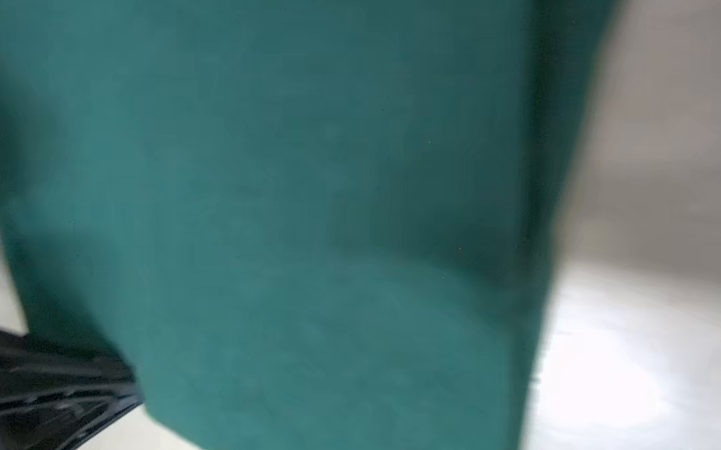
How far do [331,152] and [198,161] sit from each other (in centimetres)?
5.0

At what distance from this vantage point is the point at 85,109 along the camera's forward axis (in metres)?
0.167

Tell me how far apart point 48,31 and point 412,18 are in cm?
14.6

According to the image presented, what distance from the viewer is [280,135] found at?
0.462ft

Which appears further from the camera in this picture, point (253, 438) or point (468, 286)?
point (253, 438)

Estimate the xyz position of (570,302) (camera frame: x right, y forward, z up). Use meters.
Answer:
(0.061, 0.140, -0.022)

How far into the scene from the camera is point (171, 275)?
172 millimetres

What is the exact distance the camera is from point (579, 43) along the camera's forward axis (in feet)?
0.398

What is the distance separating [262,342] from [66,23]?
13.6 centimetres

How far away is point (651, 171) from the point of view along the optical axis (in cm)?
12.5

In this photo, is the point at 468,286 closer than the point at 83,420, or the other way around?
the point at 468,286

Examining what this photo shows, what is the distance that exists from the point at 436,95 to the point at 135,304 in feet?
0.495

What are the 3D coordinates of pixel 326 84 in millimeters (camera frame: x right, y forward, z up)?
(-11, 133, 38)

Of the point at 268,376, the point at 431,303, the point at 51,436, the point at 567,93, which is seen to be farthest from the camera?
the point at 51,436

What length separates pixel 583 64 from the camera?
0.402 feet

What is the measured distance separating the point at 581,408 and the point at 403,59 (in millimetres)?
113

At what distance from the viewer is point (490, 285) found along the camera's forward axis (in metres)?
0.143

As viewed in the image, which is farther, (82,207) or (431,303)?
(82,207)

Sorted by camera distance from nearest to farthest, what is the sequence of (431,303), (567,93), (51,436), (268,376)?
(567,93) → (431,303) → (268,376) → (51,436)

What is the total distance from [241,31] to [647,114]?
11.4cm

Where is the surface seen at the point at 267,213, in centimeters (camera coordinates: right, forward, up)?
(-3.2, 14.8, 0.3)

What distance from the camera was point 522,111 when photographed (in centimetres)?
12.5

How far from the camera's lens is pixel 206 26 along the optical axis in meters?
0.141
